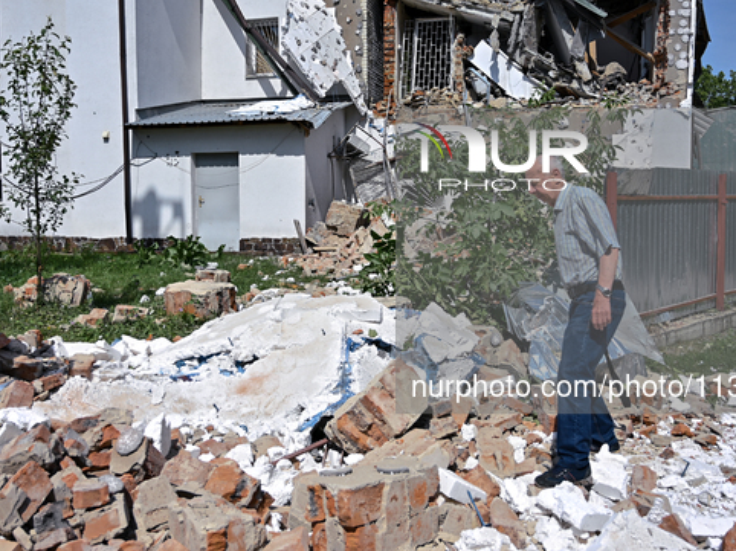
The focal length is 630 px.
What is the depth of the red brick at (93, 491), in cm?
318.6
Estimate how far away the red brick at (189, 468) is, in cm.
350.8
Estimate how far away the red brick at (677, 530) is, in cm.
303.9
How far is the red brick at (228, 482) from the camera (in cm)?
334.4
